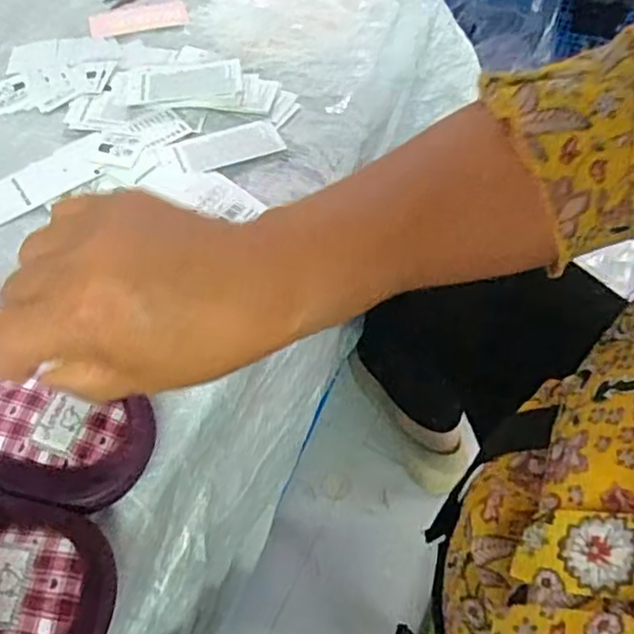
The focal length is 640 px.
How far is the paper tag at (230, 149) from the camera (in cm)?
50.4
